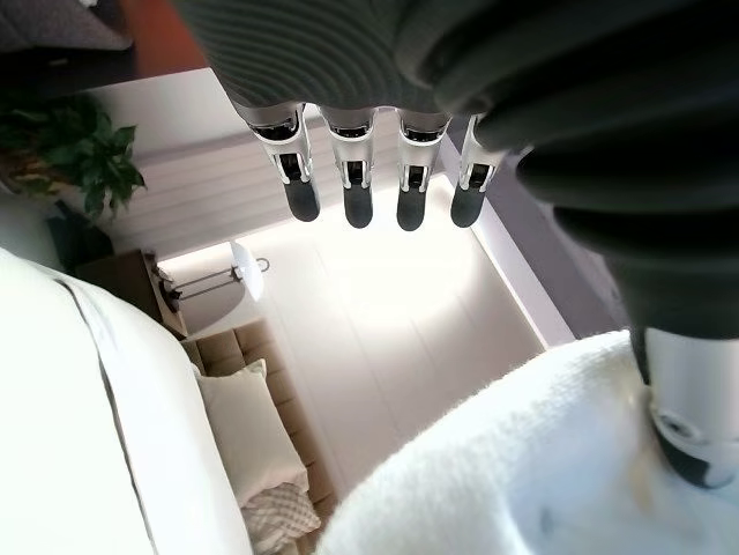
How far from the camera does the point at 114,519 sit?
2.314 ft

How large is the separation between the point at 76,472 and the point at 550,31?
90.7 centimetres

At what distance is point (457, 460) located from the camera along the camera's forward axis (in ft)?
0.37

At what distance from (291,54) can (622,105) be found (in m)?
0.06

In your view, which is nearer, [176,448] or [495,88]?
[495,88]

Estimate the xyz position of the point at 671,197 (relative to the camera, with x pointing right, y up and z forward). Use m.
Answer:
(0.056, 0.019, 0.068)

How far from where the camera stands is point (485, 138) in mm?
88

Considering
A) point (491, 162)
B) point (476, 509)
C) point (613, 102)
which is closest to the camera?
point (613, 102)

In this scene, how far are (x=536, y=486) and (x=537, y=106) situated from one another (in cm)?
10.5

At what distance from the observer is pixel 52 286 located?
840 mm

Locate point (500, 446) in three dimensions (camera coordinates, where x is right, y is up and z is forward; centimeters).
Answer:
(4.0, -4.8, 11.4)

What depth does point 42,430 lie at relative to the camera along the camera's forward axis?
24.23 inches

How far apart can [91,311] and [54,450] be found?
44.4 centimetres

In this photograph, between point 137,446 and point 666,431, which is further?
point 137,446

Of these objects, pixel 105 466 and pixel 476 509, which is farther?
pixel 105 466

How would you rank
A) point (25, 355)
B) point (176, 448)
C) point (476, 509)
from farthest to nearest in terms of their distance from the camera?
1. point (176, 448)
2. point (25, 355)
3. point (476, 509)

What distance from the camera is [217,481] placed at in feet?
4.04

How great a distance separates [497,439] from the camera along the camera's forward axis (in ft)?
0.38

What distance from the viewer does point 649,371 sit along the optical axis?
4.28 inches

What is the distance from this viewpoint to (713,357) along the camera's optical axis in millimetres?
91

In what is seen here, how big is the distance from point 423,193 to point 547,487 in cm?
11.7

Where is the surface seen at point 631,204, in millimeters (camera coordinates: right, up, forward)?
(53, 19, 75)

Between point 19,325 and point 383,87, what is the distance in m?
0.90
